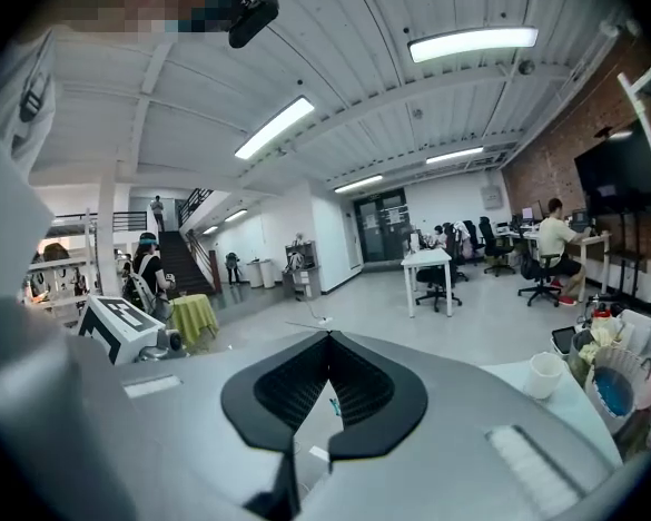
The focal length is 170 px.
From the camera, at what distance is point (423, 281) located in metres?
2.182

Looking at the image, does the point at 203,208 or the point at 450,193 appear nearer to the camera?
the point at 450,193

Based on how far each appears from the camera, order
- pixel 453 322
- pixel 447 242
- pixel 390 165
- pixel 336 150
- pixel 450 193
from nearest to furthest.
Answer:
1. pixel 453 322
2. pixel 447 242
3. pixel 336 150
4. pixel 390 165
5. pixel 450 193

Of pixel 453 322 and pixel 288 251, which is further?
pixel 288 251

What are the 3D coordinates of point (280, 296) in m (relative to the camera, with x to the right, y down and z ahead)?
(-1.082, 0.883, 3.993)

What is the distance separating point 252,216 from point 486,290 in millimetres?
5955

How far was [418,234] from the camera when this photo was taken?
9.212 feet

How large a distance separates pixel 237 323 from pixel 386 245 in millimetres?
4433

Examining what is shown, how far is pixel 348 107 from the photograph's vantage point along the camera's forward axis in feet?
5.470

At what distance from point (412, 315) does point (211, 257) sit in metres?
5.096

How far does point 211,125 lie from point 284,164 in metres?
1.617

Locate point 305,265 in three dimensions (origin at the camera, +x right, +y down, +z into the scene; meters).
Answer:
(-0.459, 0.116, 3.823)

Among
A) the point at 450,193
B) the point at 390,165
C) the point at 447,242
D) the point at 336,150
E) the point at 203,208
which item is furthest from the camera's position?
the point at 203,208

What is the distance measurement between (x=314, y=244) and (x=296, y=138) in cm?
222.6

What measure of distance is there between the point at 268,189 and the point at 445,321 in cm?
436.2

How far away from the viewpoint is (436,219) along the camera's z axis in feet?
13.582

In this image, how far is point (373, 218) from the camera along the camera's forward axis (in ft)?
16.648

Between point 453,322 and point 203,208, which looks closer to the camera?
point 453,322

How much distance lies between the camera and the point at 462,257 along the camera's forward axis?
272.3cm

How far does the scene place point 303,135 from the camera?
2.096 metres

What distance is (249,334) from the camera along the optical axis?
2342 mm

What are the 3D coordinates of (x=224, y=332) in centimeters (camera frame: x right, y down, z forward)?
(-168.2, 120.1, 246.8)

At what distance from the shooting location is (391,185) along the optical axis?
14.626 feet
